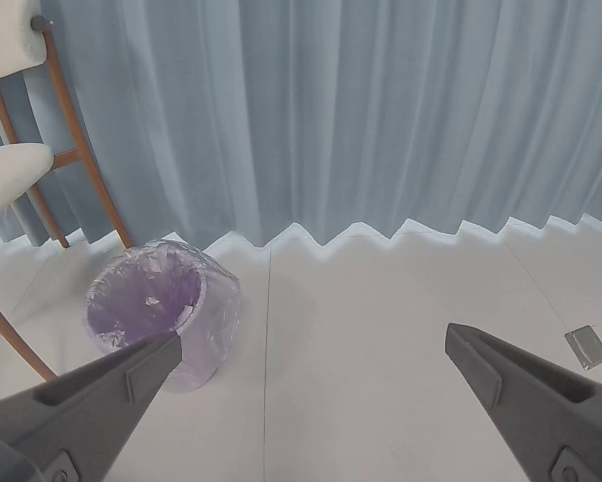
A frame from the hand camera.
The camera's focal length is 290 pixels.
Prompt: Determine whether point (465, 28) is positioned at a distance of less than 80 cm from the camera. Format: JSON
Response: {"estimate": true}

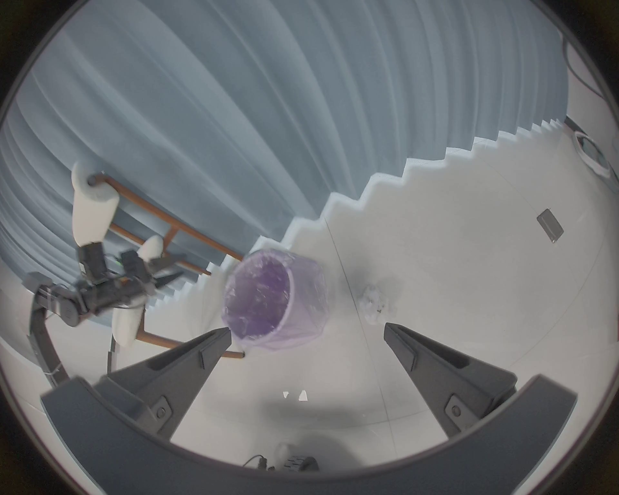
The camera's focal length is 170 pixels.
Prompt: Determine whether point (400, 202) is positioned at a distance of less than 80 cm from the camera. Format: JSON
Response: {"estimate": true}

